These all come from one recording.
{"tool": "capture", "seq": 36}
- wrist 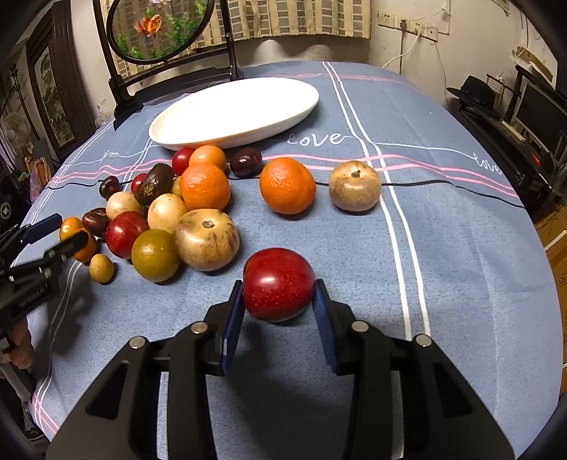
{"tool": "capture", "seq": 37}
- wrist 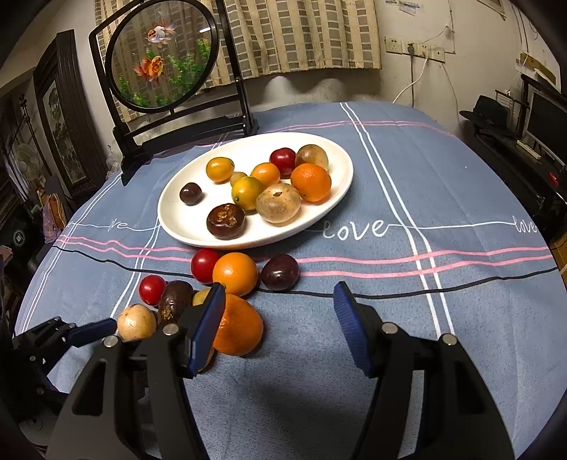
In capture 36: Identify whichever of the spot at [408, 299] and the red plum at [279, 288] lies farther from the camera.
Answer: The spot at [408, 299].
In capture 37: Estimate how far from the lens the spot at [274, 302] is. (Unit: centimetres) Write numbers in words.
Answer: Seventeen centimetres.
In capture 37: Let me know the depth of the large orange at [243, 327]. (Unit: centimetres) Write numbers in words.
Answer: Twelve centimetres.
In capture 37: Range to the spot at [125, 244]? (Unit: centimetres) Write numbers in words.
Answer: Twenty-six centimetres.
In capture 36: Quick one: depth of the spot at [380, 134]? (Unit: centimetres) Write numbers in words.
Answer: Twenty-two centimetres.
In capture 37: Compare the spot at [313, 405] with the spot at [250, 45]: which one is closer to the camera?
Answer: The spot at [313, 405].
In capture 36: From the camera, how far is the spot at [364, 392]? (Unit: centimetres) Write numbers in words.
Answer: Four centimetres.
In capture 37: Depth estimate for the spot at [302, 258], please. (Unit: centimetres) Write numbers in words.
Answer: Nineteen centimetres.
